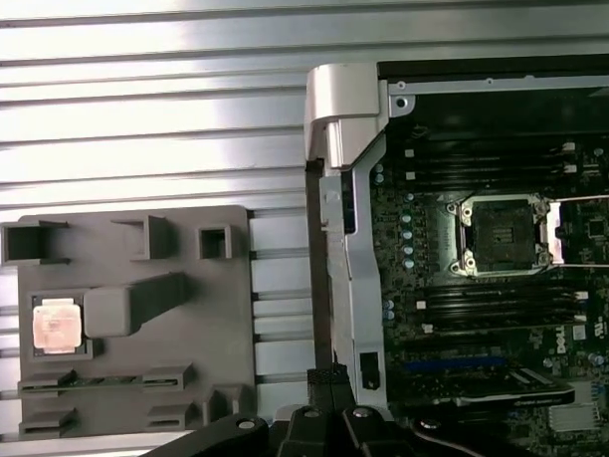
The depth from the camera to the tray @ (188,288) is 373 mm.
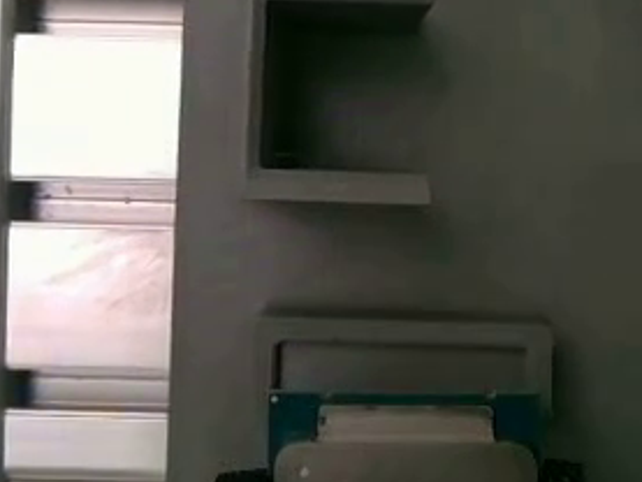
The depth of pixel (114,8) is 194 mm.
